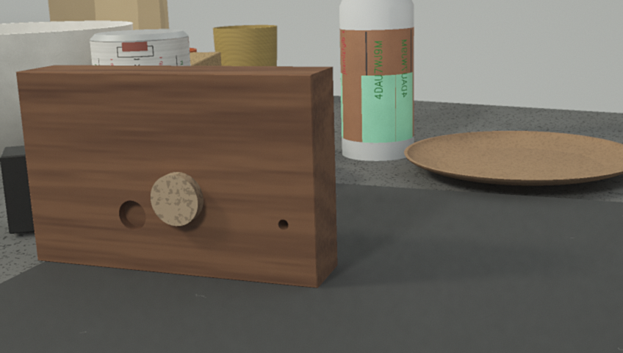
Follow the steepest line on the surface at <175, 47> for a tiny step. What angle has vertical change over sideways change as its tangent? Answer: roughly 90 degrees
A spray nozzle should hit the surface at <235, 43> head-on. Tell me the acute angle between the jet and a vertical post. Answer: roughly 88 degrees
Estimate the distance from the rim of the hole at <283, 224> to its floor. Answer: roughly 0.8 cm
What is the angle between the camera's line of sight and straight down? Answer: roughly 76 degrees
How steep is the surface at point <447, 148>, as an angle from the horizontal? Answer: roughly 17 degrees
